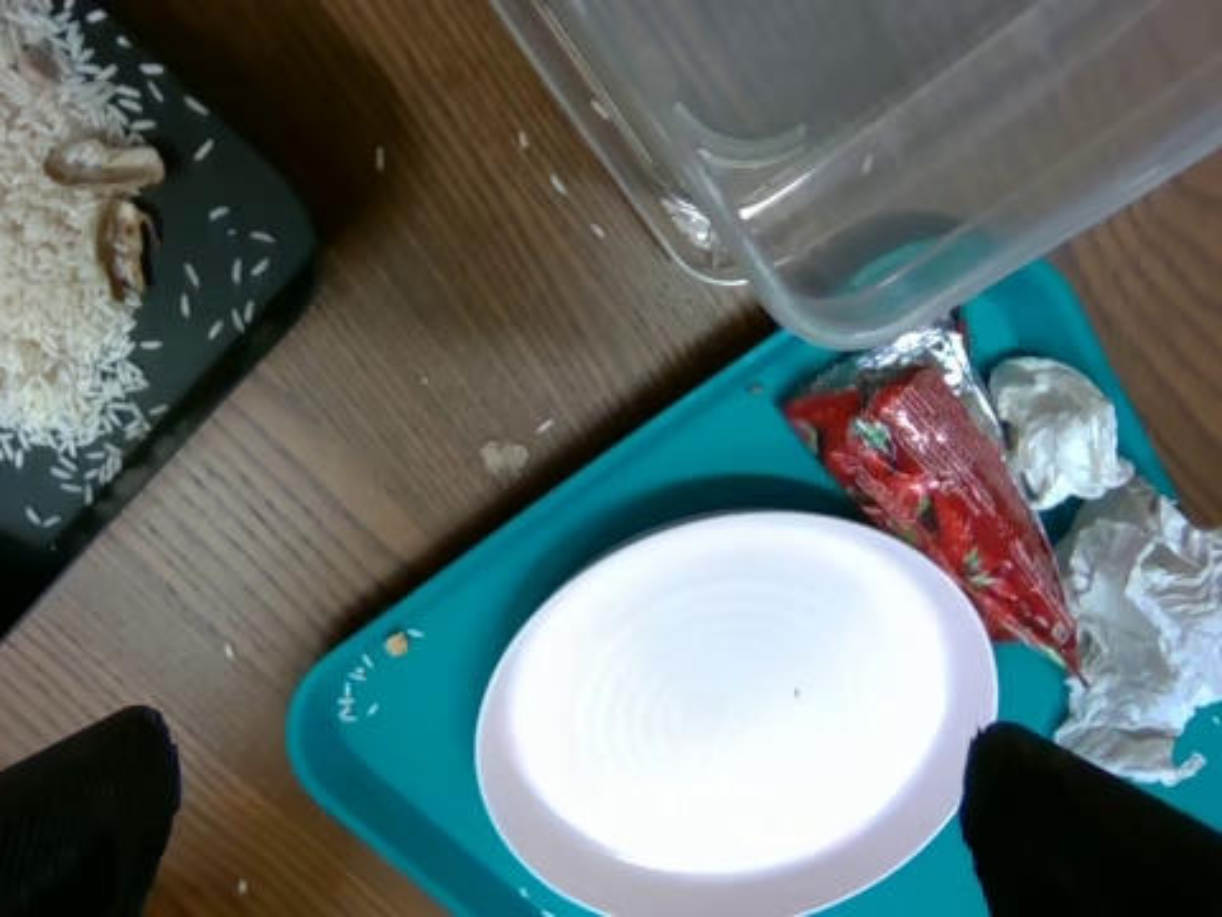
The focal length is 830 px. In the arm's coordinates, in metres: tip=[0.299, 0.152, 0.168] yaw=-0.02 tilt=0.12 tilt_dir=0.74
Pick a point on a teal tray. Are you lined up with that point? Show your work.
Teal tray: at (714, 459)
Where the gripper would land: (523, 360)
Error right in the picture ~ 0.063 m
Error up in the picture ~ -0.033 m
Picture right, in the arm's axes = (cos(yaw), sin(yaw)) = (cos(-0.02), sin(-0.02)) = (1.000, -0.020)
Picture up, in the arm's axes = (-sin(yaw), cos(yaw)) = (0.020, 1.000)
Move = error right * picture right + error up * picture up = 0.063 * (1.000, -0.020) + (-0.033) * (0.020, 1.000) = (0.062, -0.034) m
Goal = tip + move = (0.299, 0.152) + (0.062, -0.034) = (0.361, 0.118) m
Length of the move = sqrt(0.062**2 + (-0.034)**2) = 0.071 m
Lined up (within 0.02 m)? 0.071 >= 0.02, so no
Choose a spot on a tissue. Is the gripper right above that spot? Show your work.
Tissue: at (1055, 408)
Where the gripper would land: (523, 360)
Error right in the picture ~ 0.159 m
Error up in the picture ~ -0.008 m
Picture right, in the arm's axes = (cos(yaw), sin(yaw)) = (cos(-0.02), sin(-0.02)) = (1.000, -0.020)
Picture up, in the arm's axes = (-sin(yaw), cos(yaw)) = (0.020, 1.000)
Move = error right * picture right + error up * picture up = 0.159 * (1.000, -0.020) + (-0.008) * (0.020, 1.000) = (0.159, -0.011) m
Goal = tip + move = (0.299, 0.152) + (0.159, -0.011) = (0.458, 0.141) m
Length of the move = sqrt(0.159**2 + (-0.011)**2) = 0.159 m
Lined up (within 0.02 m)? 0.159 >= 0.02, so no
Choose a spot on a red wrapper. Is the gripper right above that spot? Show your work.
Red wrapper: at (894, 436)
Where the gripper would land: (523, 360)
Error right in the picture ~ 0.109 m
Error up in the picture ~ -0.016 m
Picture right, in the arm's axes = (cos(yaw), sin(yaw)) = (cos(-0.02), sin(-0.02)) = (1.000, -0.020)
Picture up, in the arm's axes = (-sin(yaw), cos(yaw)) = (0.020, 1.000)
Move = error right * picture right + error up * picture up = 0.109 * (1.000, -0.020) + (-0.016) * (0.020, 1.000) = (0.109, -0.018) m
Goal = tip + move = (0.299, 0.152) + (0.109, -0.018) = (0.408, 0.134) m
Length of the move = sqrt(0.109**2 + (-0.018)**2) = 0.110 m
Lined up (within 0.02 m)? 0.110 >= 0.02, so no
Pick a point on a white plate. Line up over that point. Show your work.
White plate: at (742, 696)
Where the gripper would land: (523, 360)
Error right in the picture ~ 0.080 m
Error up in the picture ~ -0.125 m
Picture right, in the arm's axes = (cos(yaw), sin(yaw)) = (cos(-0.02), sin(-0.02)) = (1.000, -0.020)
Picture up, in the arm's axes = (-sin(yaw), cos(yaw)) = (0.020, 1.000)
Move = error right * picture right + error up * picture up = 0.080 * (1.000, -0.020) + (-0.125) * (0.020, 1.000) = (0.077, -0.127) m
Goal = tip + move = (0.299, 0.152) + (0.077, -0.127) = (0.376, 0.025) m
Length of the move = sqrt(0.077**2 + (-0.127)**2) = 0.149 m
Already lined up (within 0.02 m)? 0.149 >= 0.02, so no
